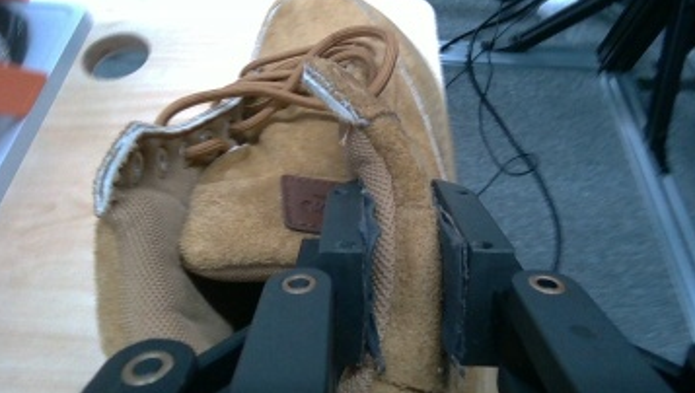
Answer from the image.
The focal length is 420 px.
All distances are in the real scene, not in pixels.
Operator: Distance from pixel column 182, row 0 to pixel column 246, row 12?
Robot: roughly 2.2 inches
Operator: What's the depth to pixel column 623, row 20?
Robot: 43.5 inches.
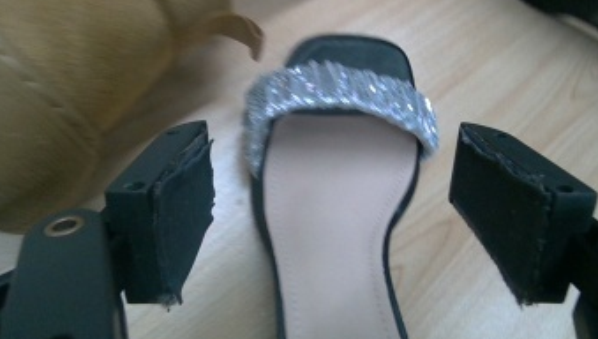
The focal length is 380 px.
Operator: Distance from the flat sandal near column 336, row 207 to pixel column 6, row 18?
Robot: roughly 5.4 inches
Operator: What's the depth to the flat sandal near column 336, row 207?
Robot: 6.9 inches.
